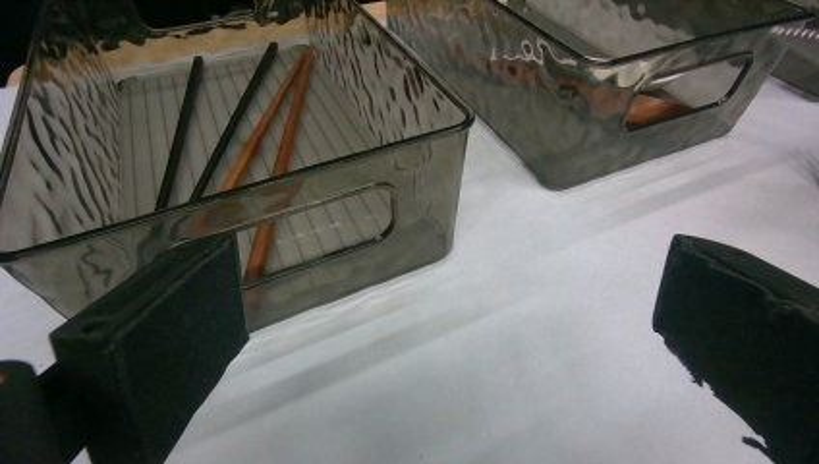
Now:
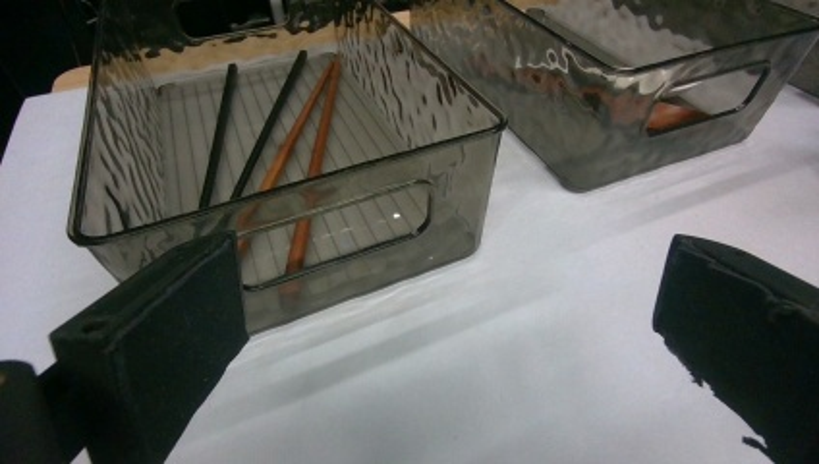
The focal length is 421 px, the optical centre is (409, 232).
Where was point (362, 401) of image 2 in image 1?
[323, 419]
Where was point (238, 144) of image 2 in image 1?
[201, 142]
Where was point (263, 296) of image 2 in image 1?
hidden
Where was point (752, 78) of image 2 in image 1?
[735, 70]
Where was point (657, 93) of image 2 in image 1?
[637, 86]
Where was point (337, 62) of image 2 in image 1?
[308, 55]
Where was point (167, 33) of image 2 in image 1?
[125, 24]
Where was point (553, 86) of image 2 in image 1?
[529, 78]
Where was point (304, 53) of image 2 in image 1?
[274, 45]
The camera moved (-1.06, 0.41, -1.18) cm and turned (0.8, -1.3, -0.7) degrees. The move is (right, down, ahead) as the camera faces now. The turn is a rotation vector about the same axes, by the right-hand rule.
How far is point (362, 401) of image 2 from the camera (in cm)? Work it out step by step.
Match in image 1: (323, 419)
Lens distortion: small
With the camera's turn undone = (323, 419) rotated by (-0.8, 1.3, 0.7) degrees = (330, 424)
Parallax in x = 330 - 362 = -32 px
Pixels from centre = 330 - 409 = -79 px
Depth = (focal length * move right - pixels from centre * move ahead) / parallax = (421 * (-1.06) - (-79) * (-1.18)) / (-32) = (-446.26 - 93.22) / (-32) = -539.48 / (-32) = 16.9 cm
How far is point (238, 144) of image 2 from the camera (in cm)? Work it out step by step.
Match in image 1: (201, 142)
Lens distortion: small
With the camera's turn undone = (201, 142) rotated by (-0.8, 1.3, 0.7) degrees = (214, 147)
Parallax in x = 214 - 238 = -24 px
Pixels from centre = 214 - 409 = -195 px
Depth = (focal length * move right - pixels from centre * move ahead) / parallax = (421 * (-1.06) - (-195) * (-1.18)) / (-24) = (-446.26 - 230.1) / (-24) = -676.36 / (-24) = 28.2 cm
